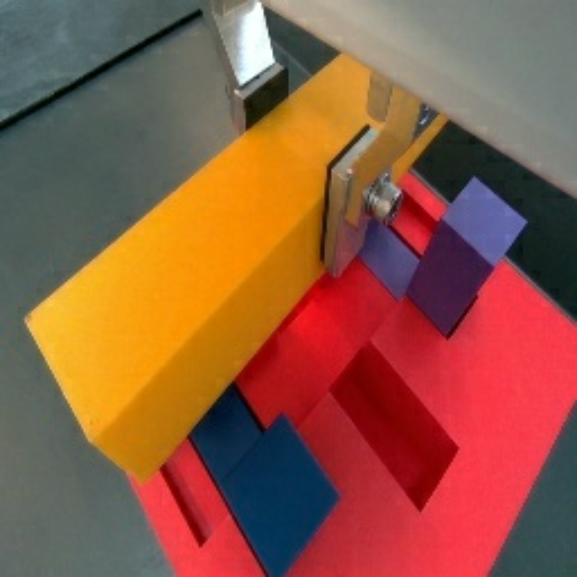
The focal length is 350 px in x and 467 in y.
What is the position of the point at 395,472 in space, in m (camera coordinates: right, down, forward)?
(0.070, 0.085, 0.215)

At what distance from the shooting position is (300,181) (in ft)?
0.383

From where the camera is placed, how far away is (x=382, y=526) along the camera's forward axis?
0.164 m

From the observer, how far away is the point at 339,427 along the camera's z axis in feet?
0.595

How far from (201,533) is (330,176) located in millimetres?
141

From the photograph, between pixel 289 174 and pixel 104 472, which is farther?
pixel 104 472

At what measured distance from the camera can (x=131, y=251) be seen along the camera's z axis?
0.333ft

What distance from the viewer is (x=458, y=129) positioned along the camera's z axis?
276mm

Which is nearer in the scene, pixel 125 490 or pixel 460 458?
pixel 460 458

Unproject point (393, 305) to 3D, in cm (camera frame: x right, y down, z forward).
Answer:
(7.0, 0.8, 22.1)

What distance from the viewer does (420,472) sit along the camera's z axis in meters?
0.214

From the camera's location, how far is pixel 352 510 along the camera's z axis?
0.166 metres

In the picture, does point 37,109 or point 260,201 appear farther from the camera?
point 37,109

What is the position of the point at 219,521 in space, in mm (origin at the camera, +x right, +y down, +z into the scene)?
(-31, 86, 172)

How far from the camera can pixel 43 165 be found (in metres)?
0.321

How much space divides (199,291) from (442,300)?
14.5 cm

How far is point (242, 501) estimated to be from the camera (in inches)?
4.64

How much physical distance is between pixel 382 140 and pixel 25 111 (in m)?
0.385

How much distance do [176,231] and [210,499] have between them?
0.117 metres

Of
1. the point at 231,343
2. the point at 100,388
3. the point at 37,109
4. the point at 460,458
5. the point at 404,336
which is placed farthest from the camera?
the point at 37,109

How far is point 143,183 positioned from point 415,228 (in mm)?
233

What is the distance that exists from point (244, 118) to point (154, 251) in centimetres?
5.2

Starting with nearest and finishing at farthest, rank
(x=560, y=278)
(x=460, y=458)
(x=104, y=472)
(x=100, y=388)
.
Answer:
(x=100, y=388) → (x=460, y=458) → (x=104, y=472) → (x=560, y=278)
